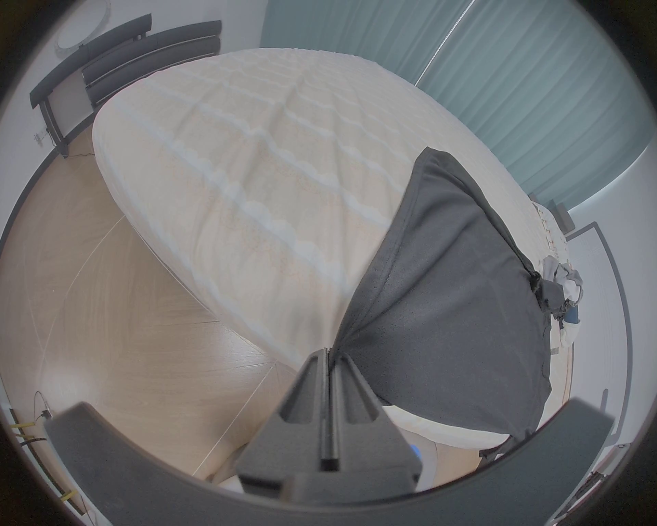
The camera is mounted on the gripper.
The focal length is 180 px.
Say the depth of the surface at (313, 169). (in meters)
0.177 meters
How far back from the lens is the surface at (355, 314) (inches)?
4.9 inches
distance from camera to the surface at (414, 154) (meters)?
0.265 meters
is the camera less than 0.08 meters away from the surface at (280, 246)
No
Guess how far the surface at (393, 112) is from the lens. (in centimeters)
33.0 centimeters
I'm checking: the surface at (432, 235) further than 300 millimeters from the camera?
No
